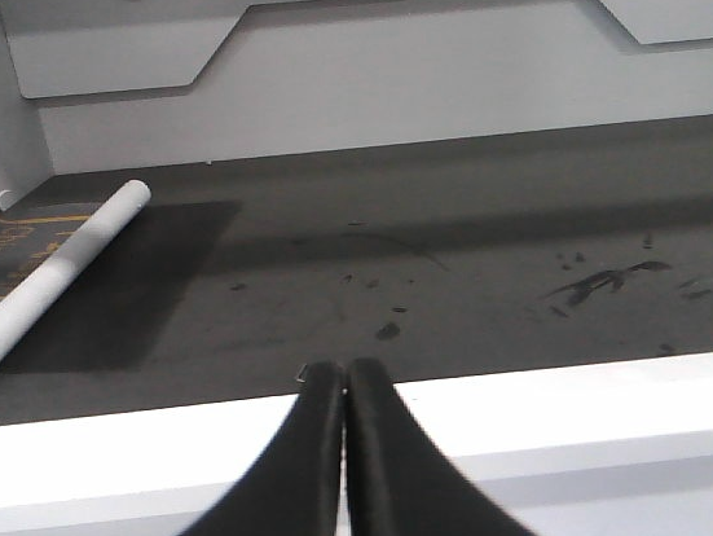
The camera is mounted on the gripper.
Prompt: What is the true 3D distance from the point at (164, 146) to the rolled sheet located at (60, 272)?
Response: 51 centimetres

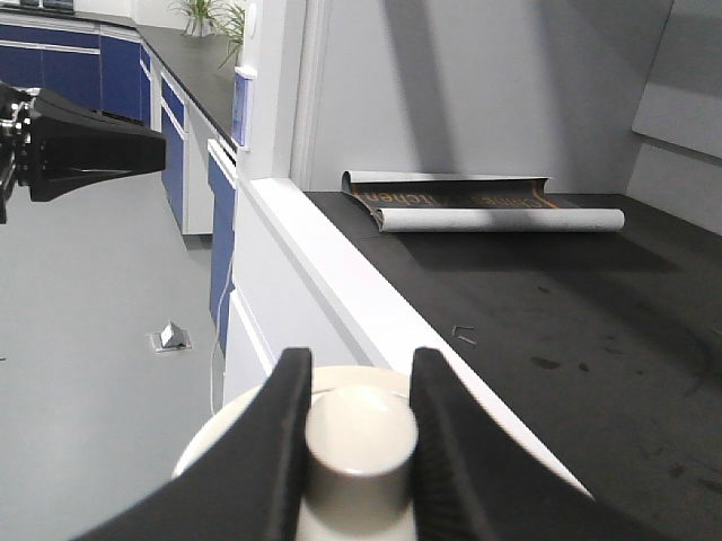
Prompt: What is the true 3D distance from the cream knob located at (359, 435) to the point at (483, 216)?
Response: 72 centimetres

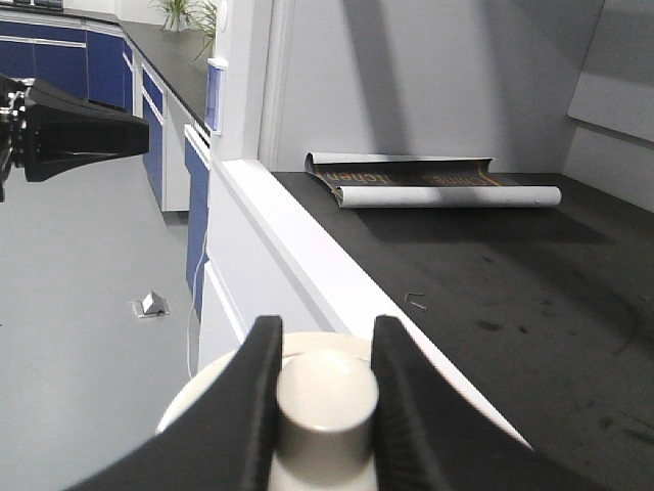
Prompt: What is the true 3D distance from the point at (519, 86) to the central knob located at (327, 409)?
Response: 107 centimetres

